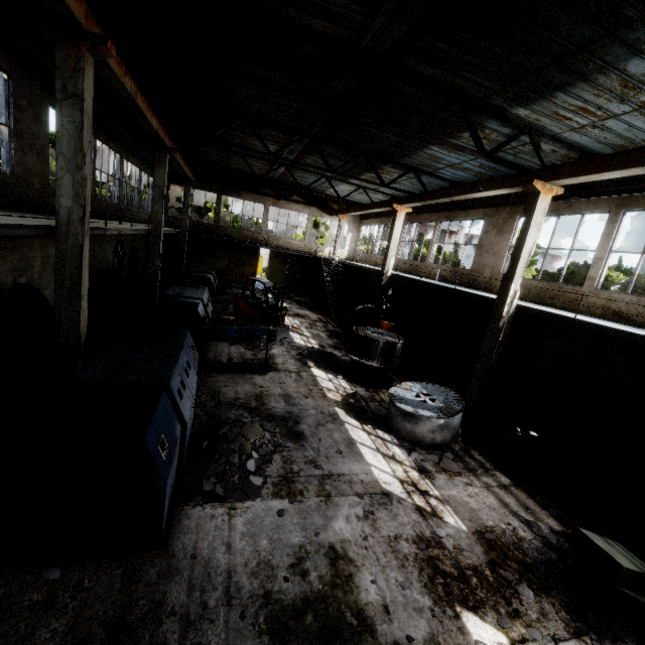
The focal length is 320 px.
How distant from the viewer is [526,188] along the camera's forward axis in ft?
33.2

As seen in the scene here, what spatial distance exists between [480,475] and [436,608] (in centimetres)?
402

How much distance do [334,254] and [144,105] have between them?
62.4 feet

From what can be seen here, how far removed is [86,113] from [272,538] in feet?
29.1

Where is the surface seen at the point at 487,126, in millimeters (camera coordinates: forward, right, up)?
(10859, 5548, 6600)

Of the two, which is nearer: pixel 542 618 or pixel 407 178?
pixel 542 618

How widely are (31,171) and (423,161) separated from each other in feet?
50.3

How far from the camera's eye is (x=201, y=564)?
457cm

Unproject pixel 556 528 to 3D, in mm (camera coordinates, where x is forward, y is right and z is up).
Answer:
(6602, 4796, -4219)

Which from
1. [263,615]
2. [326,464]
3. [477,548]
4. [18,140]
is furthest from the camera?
[18,140]

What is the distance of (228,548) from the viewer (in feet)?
16.0

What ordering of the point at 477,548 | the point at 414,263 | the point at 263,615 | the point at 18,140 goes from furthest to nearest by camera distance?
the point at 414,263
the point at 18,140
the point at 477,548
the point at 263,615

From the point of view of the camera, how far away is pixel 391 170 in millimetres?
18172

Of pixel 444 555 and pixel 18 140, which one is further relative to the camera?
pixel 18 140

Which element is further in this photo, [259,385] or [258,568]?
[259,385]

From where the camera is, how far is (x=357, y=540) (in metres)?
5.44

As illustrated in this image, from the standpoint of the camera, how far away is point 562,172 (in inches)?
366

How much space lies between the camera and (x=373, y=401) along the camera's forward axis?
10891 millimetres

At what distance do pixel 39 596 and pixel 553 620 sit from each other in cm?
693

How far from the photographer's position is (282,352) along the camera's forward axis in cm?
1409

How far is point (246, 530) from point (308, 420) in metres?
3.84

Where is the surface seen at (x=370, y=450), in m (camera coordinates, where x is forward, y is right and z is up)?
(8.05, 1.20, -3.21)

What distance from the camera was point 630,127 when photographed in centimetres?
918
